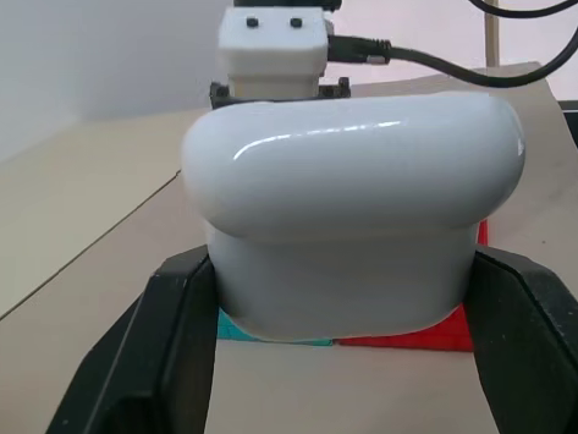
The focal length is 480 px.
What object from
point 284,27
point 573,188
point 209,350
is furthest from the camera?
point 573,188

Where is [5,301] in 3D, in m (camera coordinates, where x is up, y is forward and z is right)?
(-0.056, 0.317, -0.188)

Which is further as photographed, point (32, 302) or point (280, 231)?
point (32, 302)

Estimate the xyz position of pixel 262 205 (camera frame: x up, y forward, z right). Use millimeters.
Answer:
(2, 72, -4)

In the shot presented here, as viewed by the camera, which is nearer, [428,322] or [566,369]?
[566,369]

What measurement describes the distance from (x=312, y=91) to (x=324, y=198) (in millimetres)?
155

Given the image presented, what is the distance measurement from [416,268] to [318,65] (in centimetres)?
13.7

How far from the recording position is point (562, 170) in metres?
0.309

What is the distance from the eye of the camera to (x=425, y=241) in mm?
83

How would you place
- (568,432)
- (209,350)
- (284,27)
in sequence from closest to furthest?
(568,432) < (209,350) < (284,27)

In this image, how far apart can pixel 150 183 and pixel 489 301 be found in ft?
1.363

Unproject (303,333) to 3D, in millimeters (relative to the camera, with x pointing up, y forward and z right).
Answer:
(-23, 93, 3)

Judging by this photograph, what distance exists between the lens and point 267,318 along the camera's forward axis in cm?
9.1

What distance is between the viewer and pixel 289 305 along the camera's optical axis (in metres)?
0.089

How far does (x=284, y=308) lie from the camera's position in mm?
89

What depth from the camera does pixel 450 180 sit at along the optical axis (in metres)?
0.070

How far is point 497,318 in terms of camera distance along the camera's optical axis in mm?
80

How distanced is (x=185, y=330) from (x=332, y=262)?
0.095 ft

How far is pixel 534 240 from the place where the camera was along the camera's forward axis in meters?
0.247

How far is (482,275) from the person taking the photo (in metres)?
0.087

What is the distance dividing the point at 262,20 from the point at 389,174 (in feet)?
0.527

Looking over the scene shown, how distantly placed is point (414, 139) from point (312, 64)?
14.0 centimetres

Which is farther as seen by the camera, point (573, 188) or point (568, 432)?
point (573, 188)
